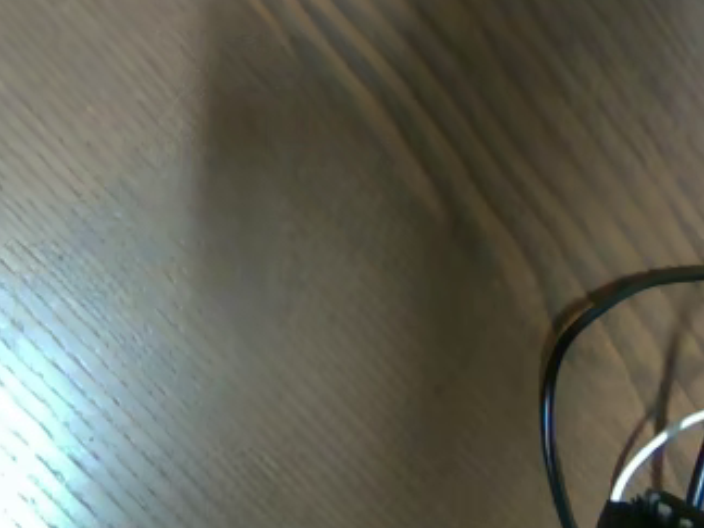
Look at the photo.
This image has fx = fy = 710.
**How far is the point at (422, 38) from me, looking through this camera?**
24.1 centimeters

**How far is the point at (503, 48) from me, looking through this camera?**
24.8 centimeters

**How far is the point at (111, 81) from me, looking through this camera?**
21.8 centimeters

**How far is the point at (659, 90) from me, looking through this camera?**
26.4 centimeters

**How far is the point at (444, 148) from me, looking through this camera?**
24.6 centimeters

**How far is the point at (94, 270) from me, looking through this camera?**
22.2 centimeters

